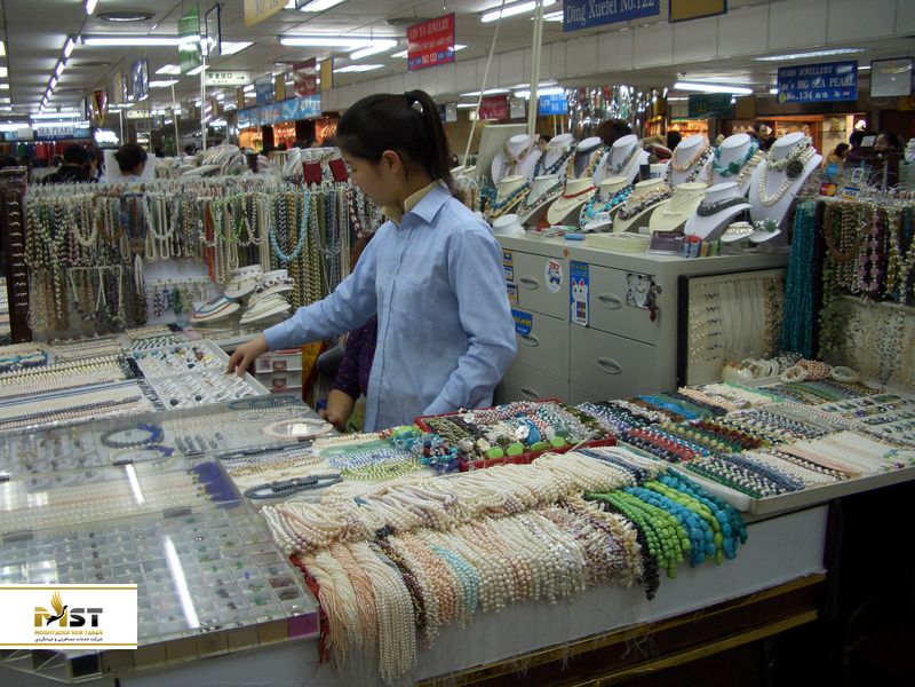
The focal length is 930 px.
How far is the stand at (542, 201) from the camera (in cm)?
330.0
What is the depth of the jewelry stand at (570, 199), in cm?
320.0
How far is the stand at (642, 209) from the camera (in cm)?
324.0
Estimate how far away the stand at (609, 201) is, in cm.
340.1
